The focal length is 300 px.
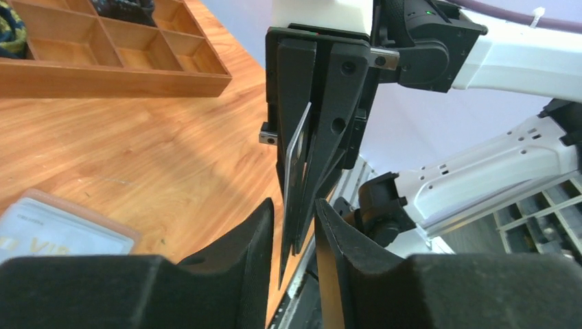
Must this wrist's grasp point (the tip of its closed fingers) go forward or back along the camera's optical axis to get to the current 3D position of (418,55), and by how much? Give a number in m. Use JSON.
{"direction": "forward", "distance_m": 0.073}

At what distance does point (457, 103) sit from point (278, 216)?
1.529 ft

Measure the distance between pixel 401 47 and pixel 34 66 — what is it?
334mm

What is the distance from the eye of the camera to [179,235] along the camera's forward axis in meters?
0.33

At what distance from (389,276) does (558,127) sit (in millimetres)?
410

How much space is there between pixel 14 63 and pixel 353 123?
310 mm

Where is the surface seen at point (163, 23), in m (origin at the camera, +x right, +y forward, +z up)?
(-0.233, 0.514, 0.252)

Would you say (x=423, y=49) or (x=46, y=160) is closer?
(x=423, y=49)

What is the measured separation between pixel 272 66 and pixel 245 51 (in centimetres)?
54.0

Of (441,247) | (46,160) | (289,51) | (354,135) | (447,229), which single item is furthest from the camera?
(441,247)

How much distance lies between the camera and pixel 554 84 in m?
0.27

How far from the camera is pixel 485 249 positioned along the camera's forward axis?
3.71 meters

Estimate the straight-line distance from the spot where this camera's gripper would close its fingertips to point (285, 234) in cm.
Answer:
3.7

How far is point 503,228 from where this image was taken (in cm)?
443.4

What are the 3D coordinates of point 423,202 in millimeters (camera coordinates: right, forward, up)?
(168, 390, -46)

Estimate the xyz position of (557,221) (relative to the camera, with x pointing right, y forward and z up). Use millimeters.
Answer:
(3488, 3906, -723)

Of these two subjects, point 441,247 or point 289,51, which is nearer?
point 289,51

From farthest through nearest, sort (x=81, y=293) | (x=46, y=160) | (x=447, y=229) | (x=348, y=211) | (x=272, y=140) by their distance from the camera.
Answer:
(x=447, y=229), (x=348, y=211), (x=46, y=160), (x=272, y=140), (x=81, y=293)

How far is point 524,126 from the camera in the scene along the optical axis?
14.12 inches

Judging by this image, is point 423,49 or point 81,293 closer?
point 81,293

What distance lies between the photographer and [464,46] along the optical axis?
0.23m

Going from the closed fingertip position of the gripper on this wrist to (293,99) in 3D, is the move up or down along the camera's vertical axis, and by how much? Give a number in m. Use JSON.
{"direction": "up", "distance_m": 0.058}

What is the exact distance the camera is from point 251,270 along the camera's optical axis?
77 mm

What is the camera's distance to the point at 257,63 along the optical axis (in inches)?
26.57

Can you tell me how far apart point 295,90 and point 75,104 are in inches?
11.96

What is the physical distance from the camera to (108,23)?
14.84 inches

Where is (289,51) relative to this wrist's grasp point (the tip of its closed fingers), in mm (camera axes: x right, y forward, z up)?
(-3, 12, 82)
